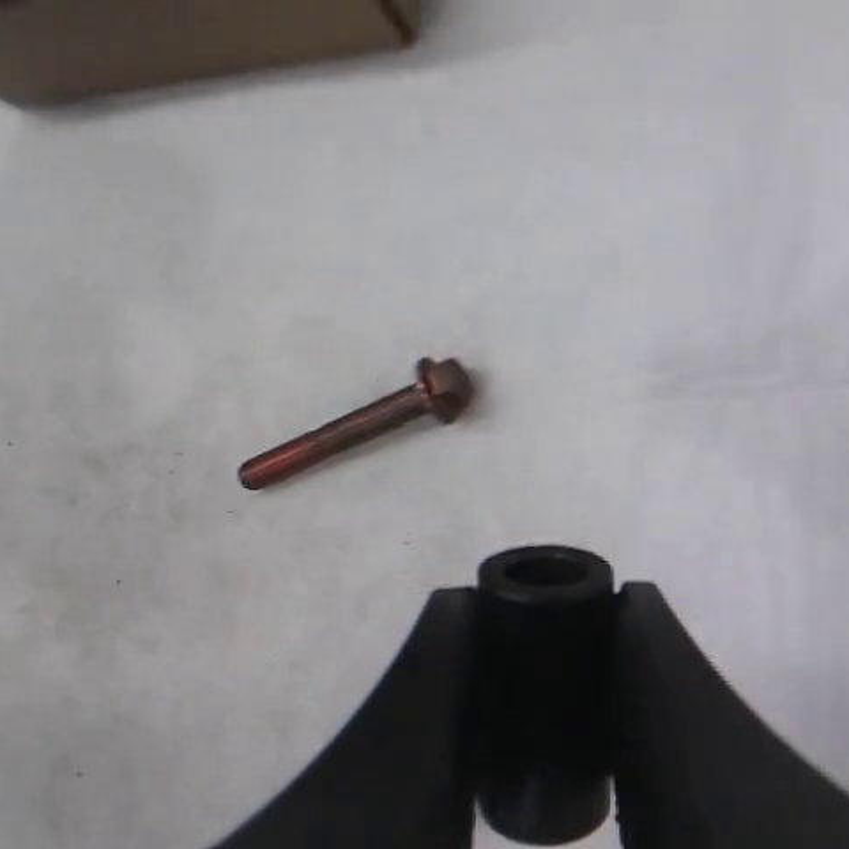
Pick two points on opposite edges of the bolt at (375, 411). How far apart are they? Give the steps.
Real span ~ 6.5 cm
Opposite edges: (269, 449), (471, 378)
Span in the image = sqrt((471 - 269)**2 + (449 - 378)**2) = 214 px
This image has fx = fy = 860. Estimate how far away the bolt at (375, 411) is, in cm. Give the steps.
Depth = focal length * real span / span in the image = 860 * 6.5 / 214 = 26.1 cm
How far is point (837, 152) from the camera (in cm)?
23.8
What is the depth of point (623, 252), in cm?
24.9
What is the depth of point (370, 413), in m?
0.250
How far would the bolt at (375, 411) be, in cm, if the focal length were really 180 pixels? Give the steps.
Depth = focal length * real span / span in the image = 180 * 6.5 / 214 = 5.5 cm
